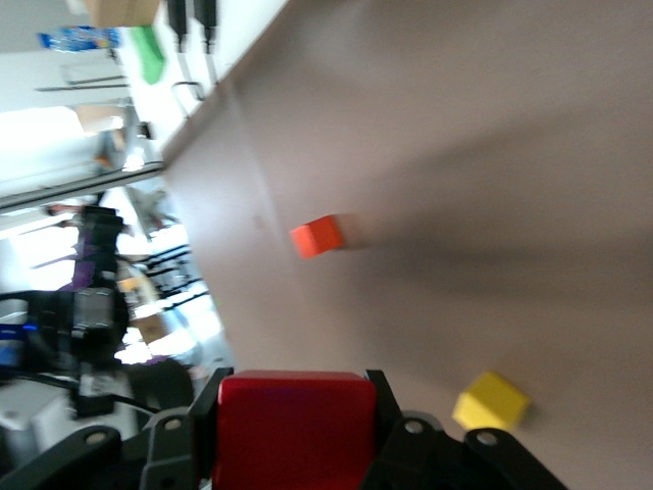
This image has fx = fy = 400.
i need the depth for pixel (437,141)
Measure in millimeters. A rough figure will do.
=> 398 millimetres
In terms of depth, which comes first from the camera: pixel (506,126) or pixel (173,131)?
=> pixel (506,126)
which of pixel (406,76) and pixel (619,267) does the camera see from farther away
=> pixel (406,76)
Pixel (112,176) is how far from the camera (millimeters)? A rough figure will do.
=> 1219 millimetres
How far into the scene is pixel (209,467), counting from the camera (millimeters)? A rough figure will do.
=> 125 millimetres
How long would a straight line from pixel (173,131) to pixel (406,76) be (millimeters)? A rough figure will do.
=> 860 millimetres
